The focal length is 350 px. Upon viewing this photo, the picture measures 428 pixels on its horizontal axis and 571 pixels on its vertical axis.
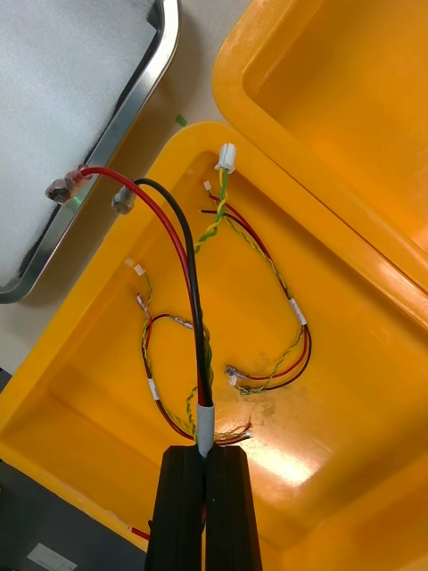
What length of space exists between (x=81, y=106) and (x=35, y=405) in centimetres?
25.0

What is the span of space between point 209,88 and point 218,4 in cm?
4.6

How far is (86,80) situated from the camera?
9.19 inches

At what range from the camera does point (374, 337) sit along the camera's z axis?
0.275 metres

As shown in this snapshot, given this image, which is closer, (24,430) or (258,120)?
(258,120)

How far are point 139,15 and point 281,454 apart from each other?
36.1 cm

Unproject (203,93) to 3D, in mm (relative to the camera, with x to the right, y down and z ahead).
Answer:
(-2, -128, 234)

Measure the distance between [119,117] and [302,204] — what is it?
0.125 metres

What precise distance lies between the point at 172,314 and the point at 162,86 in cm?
16.7

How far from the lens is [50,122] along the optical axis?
0.804 feet

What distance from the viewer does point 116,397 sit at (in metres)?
0.326

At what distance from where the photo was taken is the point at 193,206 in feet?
0.836

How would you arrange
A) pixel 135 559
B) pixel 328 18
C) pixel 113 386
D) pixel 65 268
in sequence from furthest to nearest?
pixel 135 559 → pixel 113 386 → pixel 65 268 → pixel 328 18

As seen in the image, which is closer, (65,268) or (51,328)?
(51,328)

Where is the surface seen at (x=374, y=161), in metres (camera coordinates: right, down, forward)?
(0.111, -0.082, 0.232)

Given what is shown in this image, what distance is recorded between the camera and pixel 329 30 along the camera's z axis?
211mm

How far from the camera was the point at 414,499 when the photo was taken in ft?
0.962

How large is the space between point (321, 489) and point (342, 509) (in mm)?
33

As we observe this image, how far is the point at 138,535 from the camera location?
29.2 centimetres

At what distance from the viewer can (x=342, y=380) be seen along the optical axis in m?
0.291

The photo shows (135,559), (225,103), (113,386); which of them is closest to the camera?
(225,103)

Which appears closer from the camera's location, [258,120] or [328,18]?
[258,120]

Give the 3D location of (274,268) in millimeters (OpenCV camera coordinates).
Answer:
(51, -12, 263)
